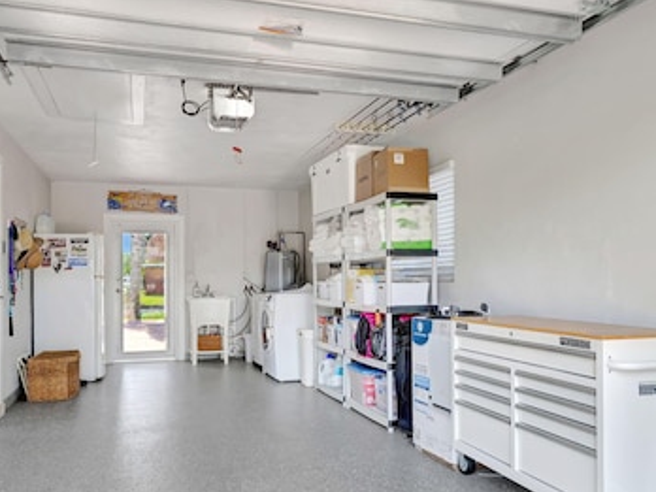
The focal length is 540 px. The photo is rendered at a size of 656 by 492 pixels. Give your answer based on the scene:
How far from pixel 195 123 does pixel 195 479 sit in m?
3.15

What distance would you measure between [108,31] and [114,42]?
4.2 inches

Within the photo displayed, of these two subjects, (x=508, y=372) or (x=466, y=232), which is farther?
(x=466, y=232)

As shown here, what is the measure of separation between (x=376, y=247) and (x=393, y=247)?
25cm

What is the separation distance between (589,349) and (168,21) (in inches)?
97.5

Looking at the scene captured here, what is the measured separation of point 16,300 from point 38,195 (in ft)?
6.29

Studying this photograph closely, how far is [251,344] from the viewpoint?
7633 millimetres

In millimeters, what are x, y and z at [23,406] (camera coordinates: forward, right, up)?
(4836, -2894, -1524)

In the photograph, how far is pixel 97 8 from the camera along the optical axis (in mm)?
2550

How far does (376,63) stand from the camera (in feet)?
11.1

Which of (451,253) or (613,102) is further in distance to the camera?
(451,253)

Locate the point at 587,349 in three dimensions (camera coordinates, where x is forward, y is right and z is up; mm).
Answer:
(2334, 1099, -448)

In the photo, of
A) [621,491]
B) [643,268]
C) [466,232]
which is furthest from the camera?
[466,232]

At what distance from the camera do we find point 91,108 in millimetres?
4259

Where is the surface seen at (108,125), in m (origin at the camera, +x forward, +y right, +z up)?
(4.84, -2.01, 1.09)

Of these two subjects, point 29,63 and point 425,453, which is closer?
point 29,63

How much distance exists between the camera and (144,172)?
702 cm

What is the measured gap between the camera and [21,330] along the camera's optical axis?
532 centimetres

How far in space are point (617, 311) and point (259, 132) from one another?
3499 millimetres

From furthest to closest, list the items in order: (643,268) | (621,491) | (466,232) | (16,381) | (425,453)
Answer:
(16,381) > (466,232) > (425,453) > (643,268) > (621,491)

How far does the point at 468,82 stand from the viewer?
148 inches

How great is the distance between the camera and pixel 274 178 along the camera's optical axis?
25.0 feet

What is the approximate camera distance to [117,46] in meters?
2.90
